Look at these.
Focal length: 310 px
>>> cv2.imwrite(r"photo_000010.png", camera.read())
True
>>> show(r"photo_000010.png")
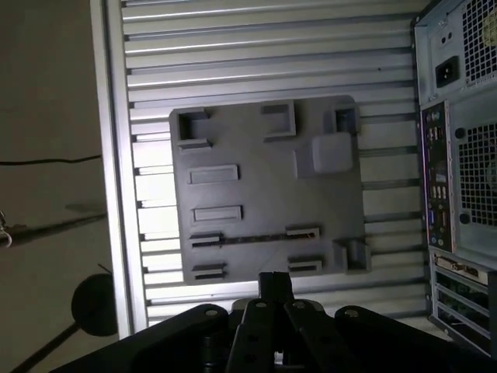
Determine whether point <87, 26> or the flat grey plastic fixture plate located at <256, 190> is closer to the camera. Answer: The flat grey plastic fixture plate located at <256, 190>
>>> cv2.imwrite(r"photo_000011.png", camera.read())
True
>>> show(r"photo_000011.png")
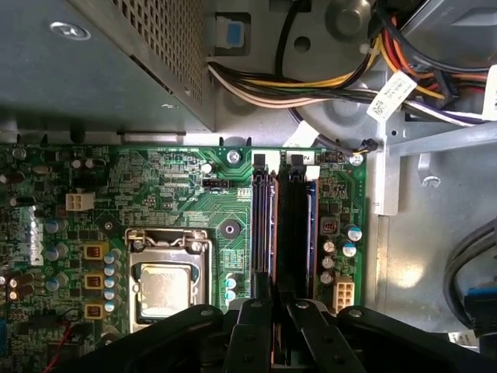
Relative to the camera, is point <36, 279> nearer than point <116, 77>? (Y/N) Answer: N
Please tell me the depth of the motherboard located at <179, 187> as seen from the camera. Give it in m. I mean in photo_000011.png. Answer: 0.19 metres
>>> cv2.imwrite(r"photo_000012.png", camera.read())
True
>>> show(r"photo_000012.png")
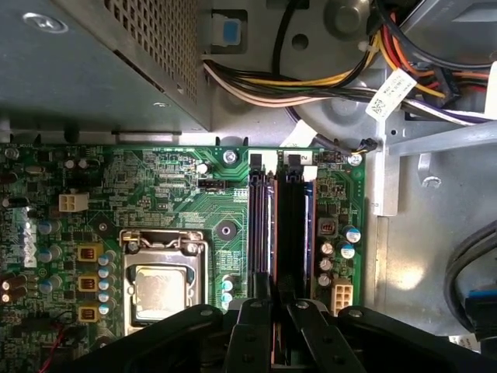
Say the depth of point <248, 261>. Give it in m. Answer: 0.17 metres
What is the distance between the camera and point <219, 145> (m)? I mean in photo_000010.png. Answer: 0.36 metres
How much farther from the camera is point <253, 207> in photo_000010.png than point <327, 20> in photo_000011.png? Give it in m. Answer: 0.17 metres
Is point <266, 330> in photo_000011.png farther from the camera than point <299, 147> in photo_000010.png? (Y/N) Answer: N
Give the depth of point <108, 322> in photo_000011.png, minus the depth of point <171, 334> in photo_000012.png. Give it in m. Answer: 0.10 metres
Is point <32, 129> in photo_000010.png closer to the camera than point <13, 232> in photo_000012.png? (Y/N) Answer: N
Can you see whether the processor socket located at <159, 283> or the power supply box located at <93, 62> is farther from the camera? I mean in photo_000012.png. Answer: The processor socket
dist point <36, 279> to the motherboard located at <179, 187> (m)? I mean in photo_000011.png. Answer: 0.11 metres
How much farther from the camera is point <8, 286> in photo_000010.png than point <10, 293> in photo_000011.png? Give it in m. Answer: 0.99 metres
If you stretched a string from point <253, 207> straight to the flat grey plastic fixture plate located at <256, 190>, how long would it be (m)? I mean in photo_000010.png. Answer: 0.02 metres
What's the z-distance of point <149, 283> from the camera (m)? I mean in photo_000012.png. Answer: 0.18 metres
